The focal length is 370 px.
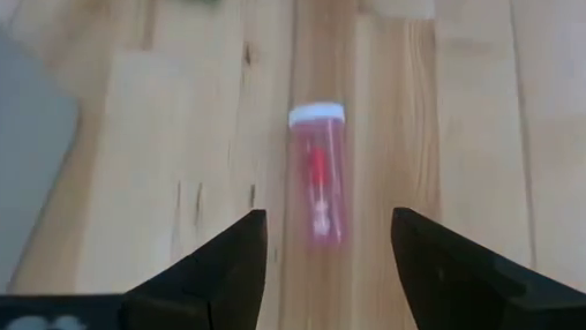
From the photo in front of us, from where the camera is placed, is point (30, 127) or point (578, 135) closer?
point (30, 127)

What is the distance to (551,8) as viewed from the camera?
20.9 cm

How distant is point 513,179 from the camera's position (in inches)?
7.43

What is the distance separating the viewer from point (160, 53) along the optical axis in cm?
20.4

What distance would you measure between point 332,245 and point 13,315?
15.6 centimetres

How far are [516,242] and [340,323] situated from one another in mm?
95

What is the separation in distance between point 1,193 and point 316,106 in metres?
0.143

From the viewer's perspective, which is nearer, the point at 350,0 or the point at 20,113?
the point at 20,113

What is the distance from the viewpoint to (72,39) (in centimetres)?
20.6

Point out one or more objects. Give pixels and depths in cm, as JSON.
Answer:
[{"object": "pink pill bottle", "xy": [320, 181], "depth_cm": 18.8}]

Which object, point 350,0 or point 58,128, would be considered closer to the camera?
point 58,128

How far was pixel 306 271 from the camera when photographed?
180 millimetres

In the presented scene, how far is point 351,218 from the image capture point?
0.185m

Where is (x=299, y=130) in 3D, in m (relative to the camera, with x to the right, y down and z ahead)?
(0.003, -0.018, 0.194)

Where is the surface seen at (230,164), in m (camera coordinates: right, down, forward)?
(-0.032, 0.000, 0.191)

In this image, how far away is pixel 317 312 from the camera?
0.577ft

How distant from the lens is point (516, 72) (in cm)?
20.1

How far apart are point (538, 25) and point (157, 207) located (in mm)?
230
